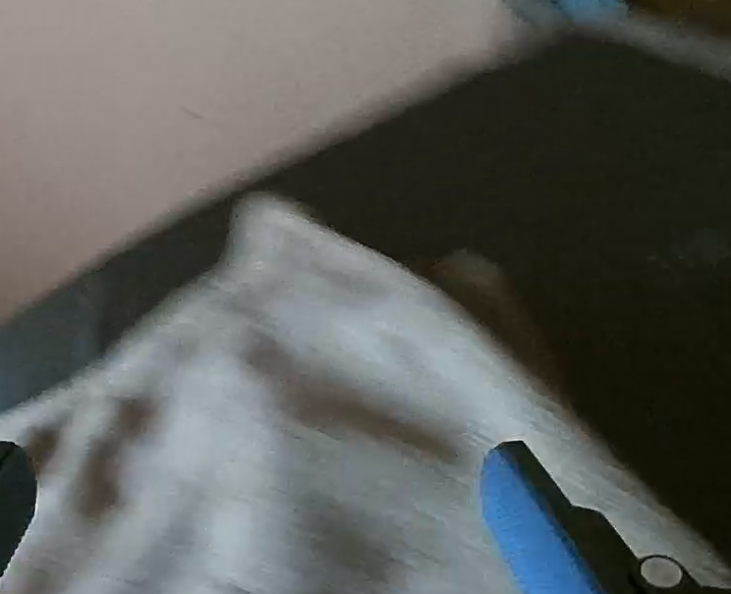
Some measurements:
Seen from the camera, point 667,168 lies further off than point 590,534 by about 0.8 ft.
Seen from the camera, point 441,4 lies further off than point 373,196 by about 3.5 ft.
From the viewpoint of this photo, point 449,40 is 5.1 ft away.
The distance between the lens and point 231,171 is 5.2 ft.
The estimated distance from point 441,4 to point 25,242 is 4.4 ft.
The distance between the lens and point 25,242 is 5.0 ft.
